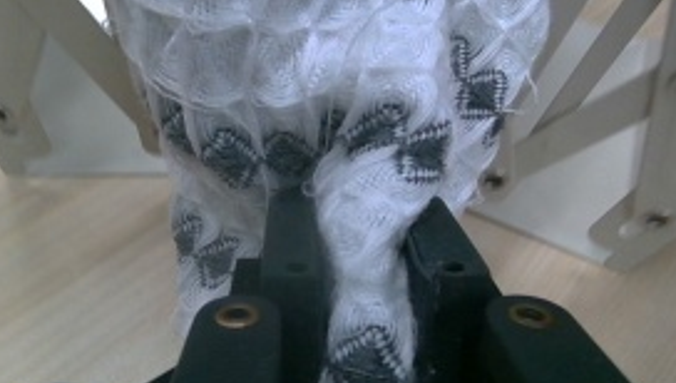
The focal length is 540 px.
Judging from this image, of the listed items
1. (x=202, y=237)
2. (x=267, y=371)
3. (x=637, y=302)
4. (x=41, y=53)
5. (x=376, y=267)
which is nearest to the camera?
(x=267, y=371)

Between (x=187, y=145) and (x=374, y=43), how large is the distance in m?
0.038

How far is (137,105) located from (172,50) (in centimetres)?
7.2

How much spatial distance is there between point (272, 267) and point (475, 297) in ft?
0.096

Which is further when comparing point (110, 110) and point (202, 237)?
point (110, 110)

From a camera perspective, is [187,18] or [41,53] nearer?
[187,18]

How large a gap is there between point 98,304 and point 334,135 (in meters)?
0.123

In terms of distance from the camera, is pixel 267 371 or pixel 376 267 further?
pixel 376 267

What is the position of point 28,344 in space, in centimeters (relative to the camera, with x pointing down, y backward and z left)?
(4.9, -16.4, 9.9)

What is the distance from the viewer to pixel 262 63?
3.45 inches

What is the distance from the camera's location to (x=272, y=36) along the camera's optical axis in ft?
0.283

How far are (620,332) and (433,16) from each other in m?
0.158

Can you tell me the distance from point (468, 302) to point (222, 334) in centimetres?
3.5

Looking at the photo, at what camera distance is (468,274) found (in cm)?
7.7

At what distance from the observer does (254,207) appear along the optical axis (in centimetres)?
10.4

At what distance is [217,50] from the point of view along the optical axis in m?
0.088

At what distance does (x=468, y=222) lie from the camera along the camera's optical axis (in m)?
0.212

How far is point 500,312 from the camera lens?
2.90 inches

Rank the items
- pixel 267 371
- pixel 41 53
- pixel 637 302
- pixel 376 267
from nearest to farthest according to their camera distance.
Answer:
pixel 267 371 → pixel 376 267 → pixel 41 53 → pixel 637 302

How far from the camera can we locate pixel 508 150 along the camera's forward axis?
16.1cm

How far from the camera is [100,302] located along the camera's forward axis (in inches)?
6.85

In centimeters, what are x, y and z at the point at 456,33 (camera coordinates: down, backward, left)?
(-2.8, -9.6, -2.0)

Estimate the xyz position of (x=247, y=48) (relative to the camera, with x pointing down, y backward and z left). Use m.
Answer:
(-0.023, -0.087, 0.015)
